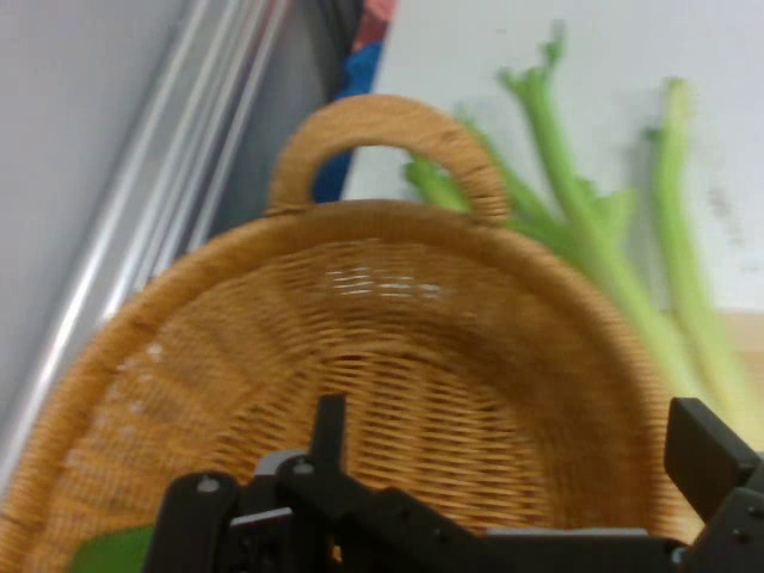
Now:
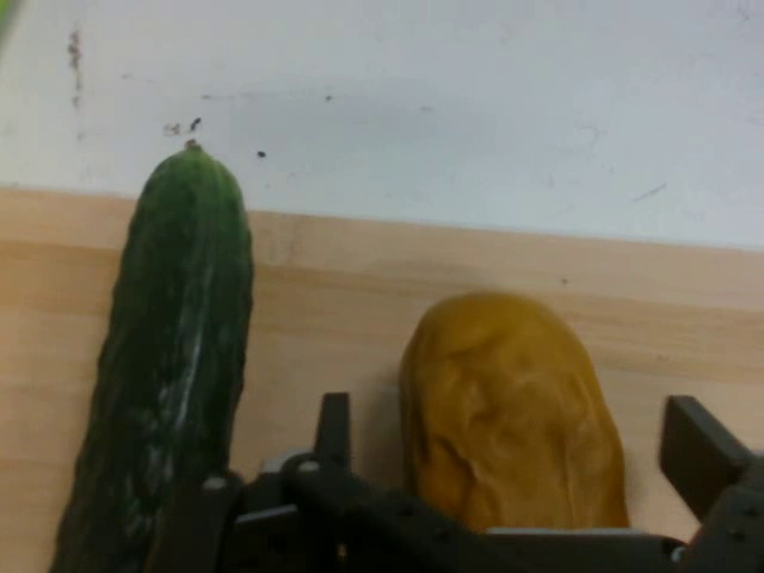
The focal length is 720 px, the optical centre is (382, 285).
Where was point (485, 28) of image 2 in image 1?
out of view
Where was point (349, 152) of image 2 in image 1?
out of view
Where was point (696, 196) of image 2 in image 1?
out of view
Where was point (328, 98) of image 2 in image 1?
out of view
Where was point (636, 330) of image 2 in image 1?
out of view
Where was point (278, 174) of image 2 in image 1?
out of view
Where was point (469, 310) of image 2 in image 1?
out of view
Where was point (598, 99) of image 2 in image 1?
out of view
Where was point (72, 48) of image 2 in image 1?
[715, 202]
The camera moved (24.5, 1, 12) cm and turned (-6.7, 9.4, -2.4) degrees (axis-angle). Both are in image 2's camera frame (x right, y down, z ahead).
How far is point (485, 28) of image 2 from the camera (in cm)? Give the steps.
Same point in image 1: out of view, so can't triangulate
Depth: about 29.3 cm
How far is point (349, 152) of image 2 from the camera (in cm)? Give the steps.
Same point in image 1: out of view, so can't triangulate
Depth: about 27.5 cm
